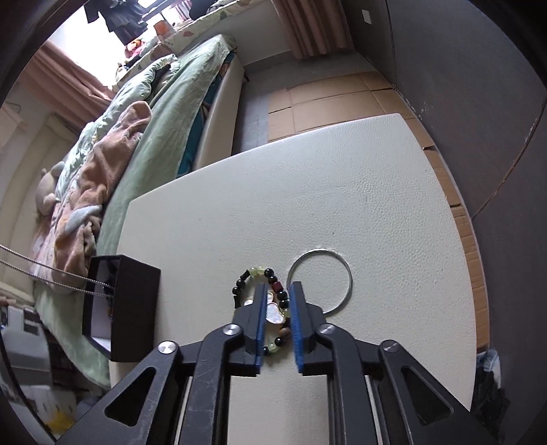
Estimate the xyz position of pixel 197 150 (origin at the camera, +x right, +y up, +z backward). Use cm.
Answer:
(-24.7, 26.7, -59.1)

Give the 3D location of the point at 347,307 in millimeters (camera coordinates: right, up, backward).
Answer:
(51, -51, -138)

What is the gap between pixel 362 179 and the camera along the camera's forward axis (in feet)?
0.552

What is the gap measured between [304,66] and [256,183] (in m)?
1.409

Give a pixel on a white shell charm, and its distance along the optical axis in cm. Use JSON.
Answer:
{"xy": [275, 313], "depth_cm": 15.0}

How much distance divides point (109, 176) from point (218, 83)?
0.714m

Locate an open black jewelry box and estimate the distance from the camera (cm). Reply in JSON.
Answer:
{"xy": [132, 310], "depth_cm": 17.4}

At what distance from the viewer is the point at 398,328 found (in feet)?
0.385

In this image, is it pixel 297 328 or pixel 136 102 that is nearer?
pixel 297 328

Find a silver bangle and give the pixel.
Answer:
(320, 282)

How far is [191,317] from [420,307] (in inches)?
7.83

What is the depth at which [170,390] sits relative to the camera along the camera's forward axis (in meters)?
0.048

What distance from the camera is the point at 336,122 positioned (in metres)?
0.784

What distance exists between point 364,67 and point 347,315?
1.386m

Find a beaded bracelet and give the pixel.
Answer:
[270, 281]

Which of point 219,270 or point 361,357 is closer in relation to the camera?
point 361,357

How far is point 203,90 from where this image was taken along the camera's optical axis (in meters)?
0.631

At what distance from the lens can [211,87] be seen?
2.307 feet

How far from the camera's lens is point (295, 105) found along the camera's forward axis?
92.7cm

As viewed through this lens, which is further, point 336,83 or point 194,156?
point 336,83

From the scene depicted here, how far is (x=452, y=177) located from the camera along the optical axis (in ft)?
1.698
